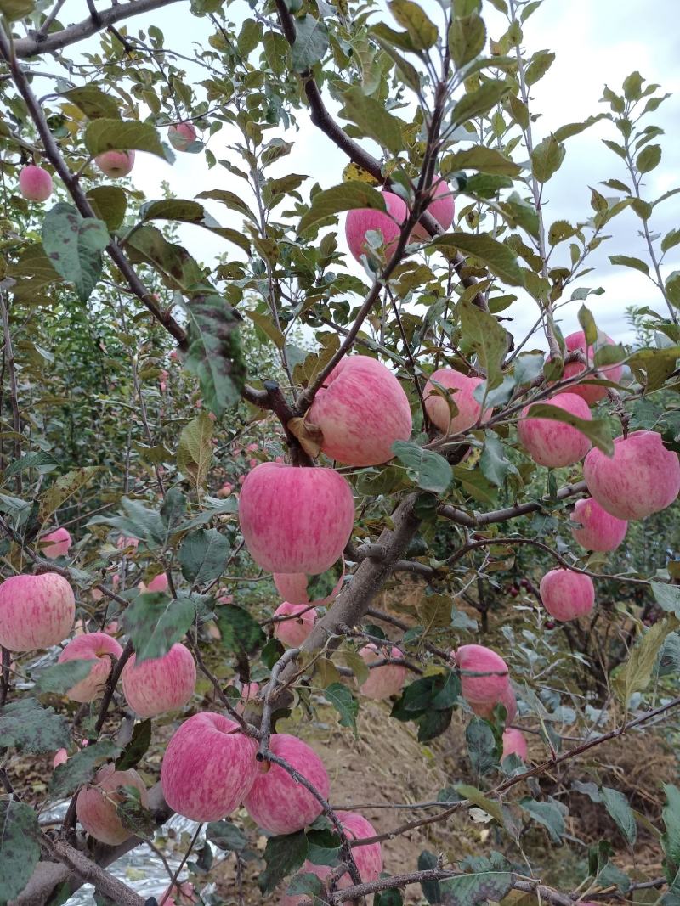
Would you say the green leaf at x=75, y=246 lies more than 80 cm from where the camera is? Yes or no?
No.
From this vantage point, how far off is the point at x=378, y=410? [cm] Answer in a sentence.
Its depth is about 71.3 cm.
How far is the point at x=68, y=222 away from the green leaf at x=75, y=246? [cm] Answer in a sentence.
It comes to 2.5 cm.
For this image, determine the depth of the point at x=494, y=337. [cm] Answer in a sentence.
It's roughly 69.2 cm from the lens.
please estimate depth for the point at x=68, y=222
[cm] Answer in a sentence.
Its depth is about 53.4 cm.
The point at x=319, y=495 is how far from the camera? [cm] Answer in a sentence.
I'd estimate 72.2 cm.
Please determine how far apart the point at x=494, y=337 and the point at x=378, y=410 are. [cm] Tell me briefly.
roughly 13.8 cm
